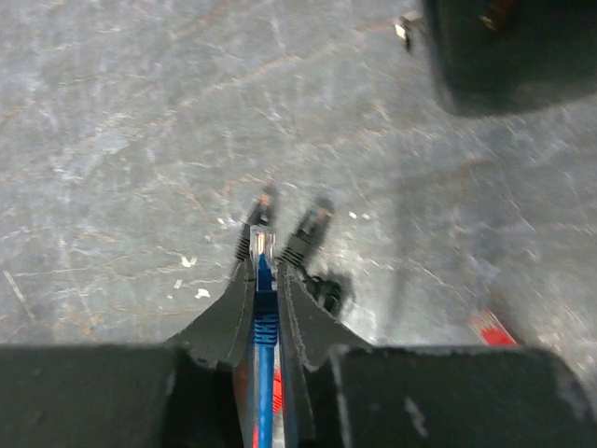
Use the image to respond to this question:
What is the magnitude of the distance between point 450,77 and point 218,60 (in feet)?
0.47

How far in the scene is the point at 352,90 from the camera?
0.724 feet

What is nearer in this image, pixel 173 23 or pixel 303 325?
pixel 303 325

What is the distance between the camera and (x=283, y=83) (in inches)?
9.40

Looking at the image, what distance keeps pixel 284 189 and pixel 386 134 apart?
0.218 feet

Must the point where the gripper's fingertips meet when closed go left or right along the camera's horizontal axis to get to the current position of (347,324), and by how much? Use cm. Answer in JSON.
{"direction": "right", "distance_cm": 2.2}

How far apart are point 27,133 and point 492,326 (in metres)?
0.40

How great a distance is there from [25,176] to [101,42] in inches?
5.93

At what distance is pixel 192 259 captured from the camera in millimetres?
274

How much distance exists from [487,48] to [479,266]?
97 millimetres

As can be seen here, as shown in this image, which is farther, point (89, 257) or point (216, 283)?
point (89, 257)

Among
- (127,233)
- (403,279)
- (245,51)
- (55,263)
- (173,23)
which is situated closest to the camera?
(403,279)

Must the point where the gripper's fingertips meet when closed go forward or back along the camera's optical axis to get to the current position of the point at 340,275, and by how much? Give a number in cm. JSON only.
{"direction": "forward", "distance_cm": 7.8}

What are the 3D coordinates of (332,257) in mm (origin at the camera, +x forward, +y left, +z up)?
(228, -19, -19)

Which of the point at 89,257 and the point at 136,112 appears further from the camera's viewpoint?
the point at 89,257

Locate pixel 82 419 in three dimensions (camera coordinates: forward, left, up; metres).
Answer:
(0.030, 0.017, -0.015)

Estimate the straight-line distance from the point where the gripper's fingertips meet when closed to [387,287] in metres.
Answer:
0.09

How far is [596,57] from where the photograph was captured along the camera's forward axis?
16.4 cm

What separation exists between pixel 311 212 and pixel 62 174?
0.24 metres

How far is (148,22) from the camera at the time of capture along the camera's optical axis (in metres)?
0.28

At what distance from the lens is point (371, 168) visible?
21.7 centimetres

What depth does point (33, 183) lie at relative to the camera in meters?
0.36

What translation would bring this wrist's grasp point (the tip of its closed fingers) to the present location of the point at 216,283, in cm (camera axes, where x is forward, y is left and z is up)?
(11.6, 4.4, -2.2)

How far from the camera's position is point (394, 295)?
0.21 m

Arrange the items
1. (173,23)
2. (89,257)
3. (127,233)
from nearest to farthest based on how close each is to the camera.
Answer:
(173,23) → (127,233) → (89,257)

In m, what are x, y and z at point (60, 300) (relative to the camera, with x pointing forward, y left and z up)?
(0.343, 0.212, -0.068)

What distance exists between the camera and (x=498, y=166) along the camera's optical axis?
191 millimetres
